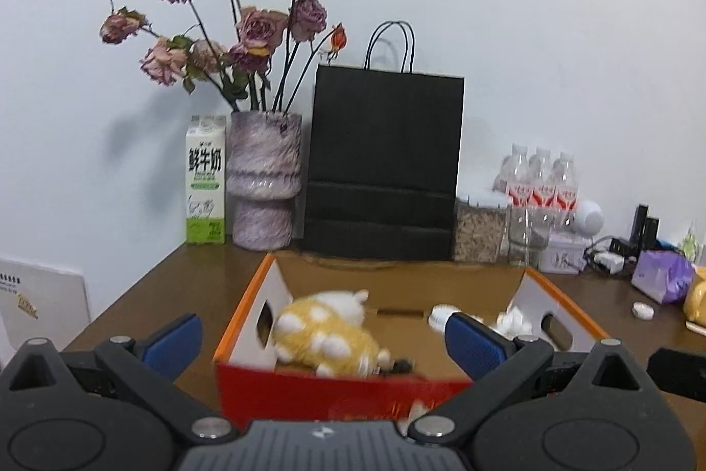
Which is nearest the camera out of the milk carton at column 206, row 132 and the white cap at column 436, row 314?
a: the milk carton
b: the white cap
b
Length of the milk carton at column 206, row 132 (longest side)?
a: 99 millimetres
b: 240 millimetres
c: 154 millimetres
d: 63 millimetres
b
